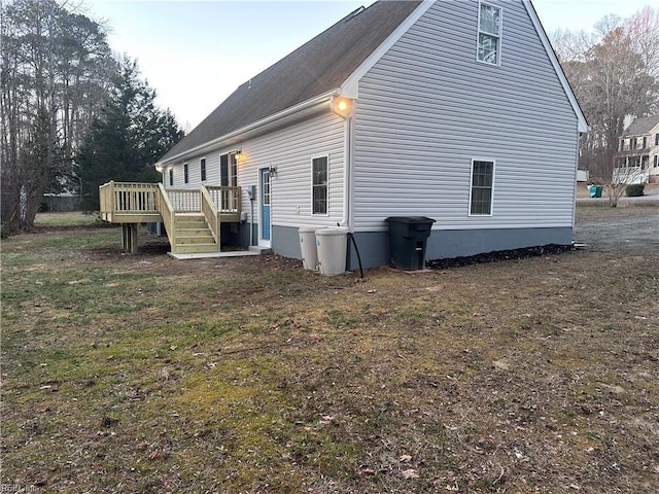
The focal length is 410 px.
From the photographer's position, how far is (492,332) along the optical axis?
450 cm

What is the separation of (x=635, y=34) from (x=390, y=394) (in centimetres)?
4668

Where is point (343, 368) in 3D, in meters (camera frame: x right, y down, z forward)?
(0.12, 1.07, 3.58)

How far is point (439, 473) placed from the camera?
2.22 m

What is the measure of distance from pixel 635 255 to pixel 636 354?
672 cm

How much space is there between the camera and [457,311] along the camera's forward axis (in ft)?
17.6

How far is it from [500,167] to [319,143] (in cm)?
475

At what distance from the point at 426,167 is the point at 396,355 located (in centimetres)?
617

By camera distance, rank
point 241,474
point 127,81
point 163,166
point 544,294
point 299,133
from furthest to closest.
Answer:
point 127,81
point 163,166
point 299,133
point 544,294
point 241,474

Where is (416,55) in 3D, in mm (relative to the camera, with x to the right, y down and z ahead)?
(1861, -4107, 8758)

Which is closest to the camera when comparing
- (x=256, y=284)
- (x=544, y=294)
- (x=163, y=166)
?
(x=544, y=294)

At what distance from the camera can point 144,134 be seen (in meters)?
27.8

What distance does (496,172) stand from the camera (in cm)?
1026

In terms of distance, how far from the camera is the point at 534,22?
1036 cm

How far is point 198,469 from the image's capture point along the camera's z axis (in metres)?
2.23

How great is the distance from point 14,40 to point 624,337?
31699mm

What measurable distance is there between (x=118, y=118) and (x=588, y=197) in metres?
34.8

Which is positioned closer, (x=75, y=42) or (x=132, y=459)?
(x=132, y=459)

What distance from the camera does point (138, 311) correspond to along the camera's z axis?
5.61m

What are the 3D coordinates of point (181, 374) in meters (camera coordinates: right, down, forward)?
(-1.26, 1.09, 3.50)

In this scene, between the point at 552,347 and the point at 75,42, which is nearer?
the point at 552,347

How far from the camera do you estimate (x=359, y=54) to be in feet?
28.5

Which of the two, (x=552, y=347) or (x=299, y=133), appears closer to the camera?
(x=552, y=347)
